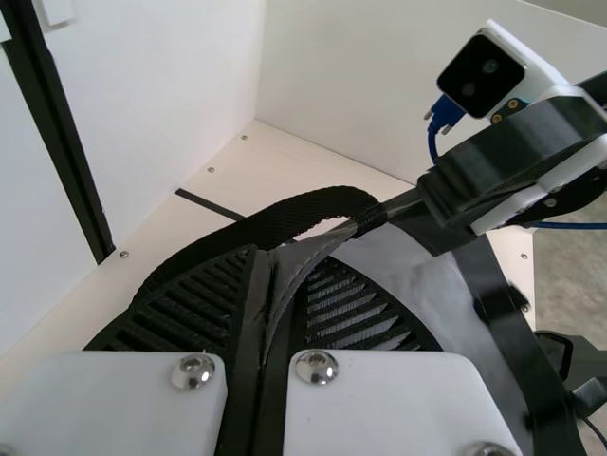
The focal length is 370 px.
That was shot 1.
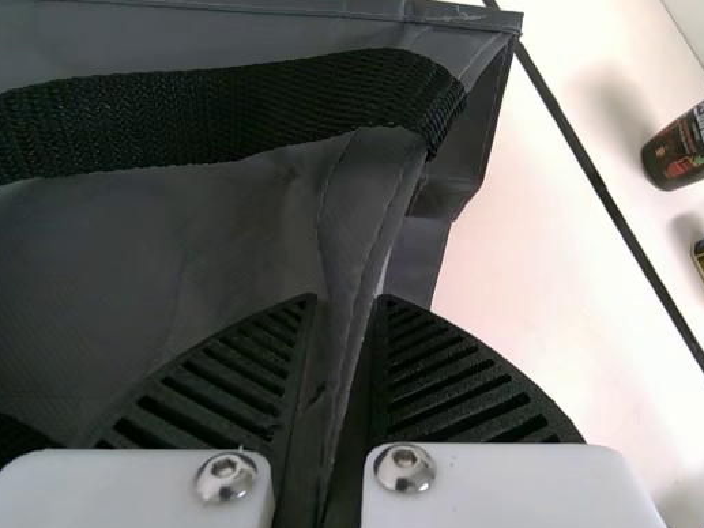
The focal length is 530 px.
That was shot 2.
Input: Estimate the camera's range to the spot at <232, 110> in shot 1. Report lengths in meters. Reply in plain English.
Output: About 0.805 metres.
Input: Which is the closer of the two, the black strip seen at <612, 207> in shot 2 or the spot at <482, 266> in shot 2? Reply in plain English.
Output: The spot at <482, 266> in shot 2 is closest.
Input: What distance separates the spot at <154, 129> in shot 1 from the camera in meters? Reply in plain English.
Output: Looks like 0.585 metres.
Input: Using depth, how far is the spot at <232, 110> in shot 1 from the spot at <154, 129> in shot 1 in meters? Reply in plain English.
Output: The distance is about 0.255 metres.
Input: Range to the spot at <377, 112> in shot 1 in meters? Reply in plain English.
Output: It's roughly 0.778 metres from the lens.
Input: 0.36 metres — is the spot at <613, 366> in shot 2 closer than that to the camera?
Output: No
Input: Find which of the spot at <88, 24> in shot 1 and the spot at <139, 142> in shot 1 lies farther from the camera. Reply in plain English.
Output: The spot at <139, 142> in shot 1 sits farther back.
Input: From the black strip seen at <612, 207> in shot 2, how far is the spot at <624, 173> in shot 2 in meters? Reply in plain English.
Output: Somewhere around 0.050 metres.
